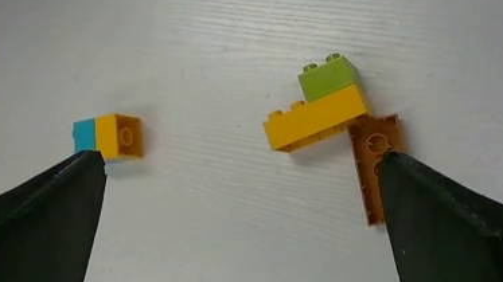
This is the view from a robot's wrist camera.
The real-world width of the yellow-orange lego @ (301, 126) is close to 2.3 cm.
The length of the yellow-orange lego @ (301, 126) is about 6.3 cm.
